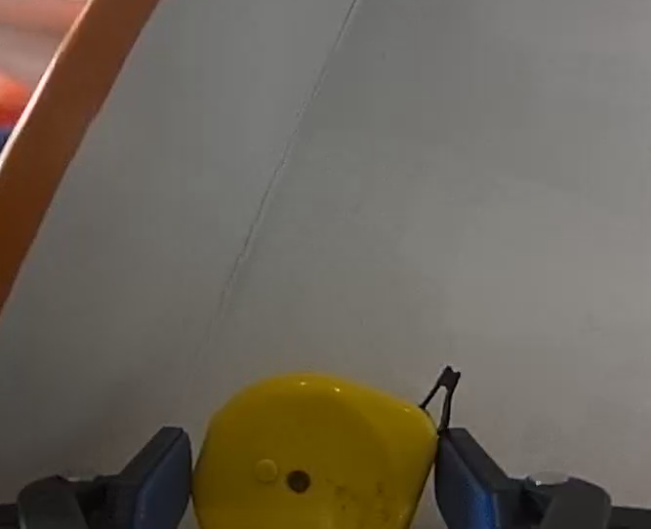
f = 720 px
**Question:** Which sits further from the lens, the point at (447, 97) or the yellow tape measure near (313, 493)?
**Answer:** the point at (447, 97)

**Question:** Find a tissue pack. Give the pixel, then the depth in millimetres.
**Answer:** I don't see a tissue pack.

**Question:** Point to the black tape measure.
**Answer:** I can't answer that: there isn't a black tape measure in the photo.

